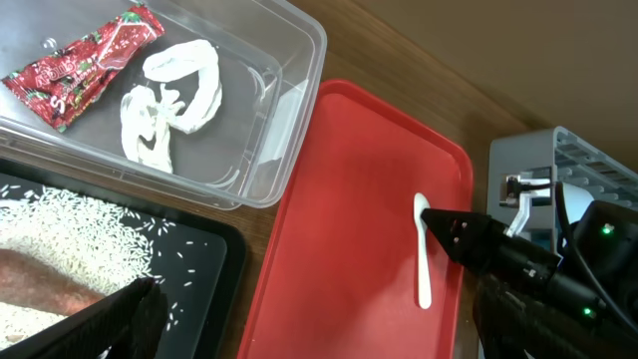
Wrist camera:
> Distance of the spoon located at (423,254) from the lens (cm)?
45.2 cm
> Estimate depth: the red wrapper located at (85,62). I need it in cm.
28.2 cm
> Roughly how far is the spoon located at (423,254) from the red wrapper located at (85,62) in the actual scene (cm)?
44.3 cm
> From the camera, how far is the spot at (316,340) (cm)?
36.4 cm
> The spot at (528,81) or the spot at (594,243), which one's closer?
the spot at (594,243)
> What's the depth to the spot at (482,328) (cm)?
9.0 cm
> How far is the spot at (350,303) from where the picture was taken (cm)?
39.1 cm
